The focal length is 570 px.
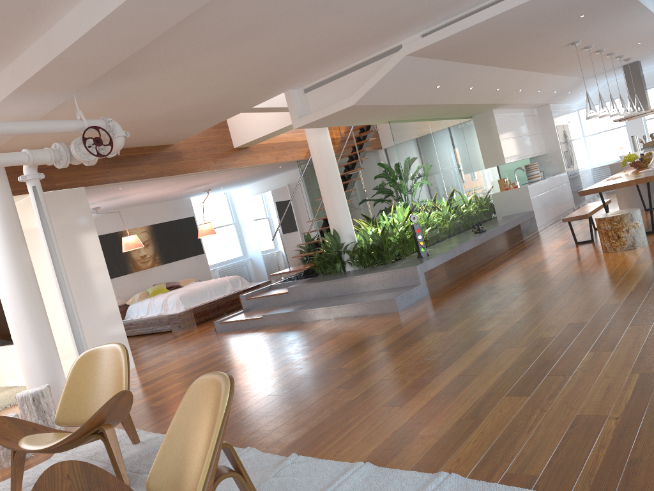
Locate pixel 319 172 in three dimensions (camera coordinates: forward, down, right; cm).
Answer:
(793, -102, -10)

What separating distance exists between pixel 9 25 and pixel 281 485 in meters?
3.09

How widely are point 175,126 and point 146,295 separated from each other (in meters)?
4.56

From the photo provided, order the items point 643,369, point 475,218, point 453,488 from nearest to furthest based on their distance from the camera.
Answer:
point 453,488
point 643,369
point 475,218

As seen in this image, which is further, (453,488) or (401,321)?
(401,321)

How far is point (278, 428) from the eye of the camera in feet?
11.5

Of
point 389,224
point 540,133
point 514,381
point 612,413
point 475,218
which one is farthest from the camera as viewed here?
point 540,133

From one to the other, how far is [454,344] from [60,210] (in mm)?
4760

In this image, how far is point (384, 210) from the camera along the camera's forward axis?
35.7 ft

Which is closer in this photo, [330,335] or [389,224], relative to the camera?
[330,335]

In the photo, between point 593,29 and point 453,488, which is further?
point 593,29

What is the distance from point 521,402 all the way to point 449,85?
511 cm

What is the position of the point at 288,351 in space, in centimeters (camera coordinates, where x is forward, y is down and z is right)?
(561, 105, -38)

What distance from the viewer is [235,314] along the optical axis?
8.24m

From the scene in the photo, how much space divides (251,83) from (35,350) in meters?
3.27

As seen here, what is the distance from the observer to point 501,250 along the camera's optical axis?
874cm

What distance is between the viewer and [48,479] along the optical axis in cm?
215

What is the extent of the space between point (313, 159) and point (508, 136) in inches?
170

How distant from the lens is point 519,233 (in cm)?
1004

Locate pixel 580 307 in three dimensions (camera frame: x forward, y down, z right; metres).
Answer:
(4.43, 0.49, 1.98)

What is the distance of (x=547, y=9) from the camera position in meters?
5.26

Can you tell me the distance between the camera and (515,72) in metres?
8.22

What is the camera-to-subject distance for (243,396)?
442 centimetres
